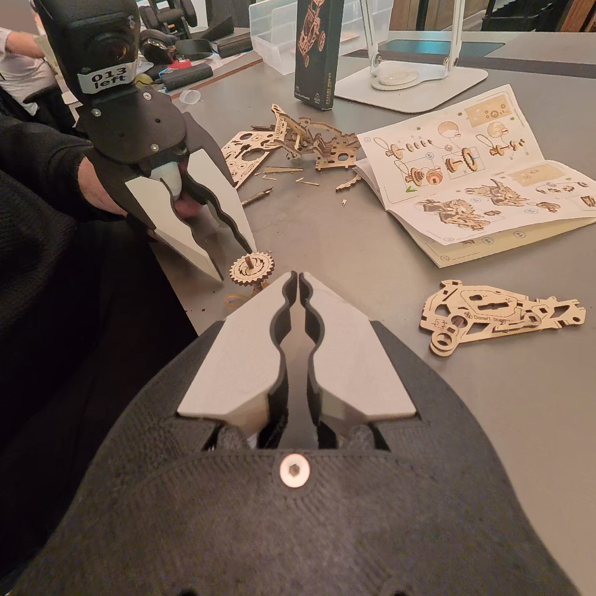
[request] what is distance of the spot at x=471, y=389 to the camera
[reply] 14.5 centimeters
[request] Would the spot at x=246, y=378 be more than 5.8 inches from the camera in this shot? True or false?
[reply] false
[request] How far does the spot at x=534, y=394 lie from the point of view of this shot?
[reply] 13.8 centimeters
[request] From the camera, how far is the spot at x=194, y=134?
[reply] 21.6 centimeters
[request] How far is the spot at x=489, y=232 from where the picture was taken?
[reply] 17.9 centimeters
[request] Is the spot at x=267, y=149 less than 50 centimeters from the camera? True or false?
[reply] true
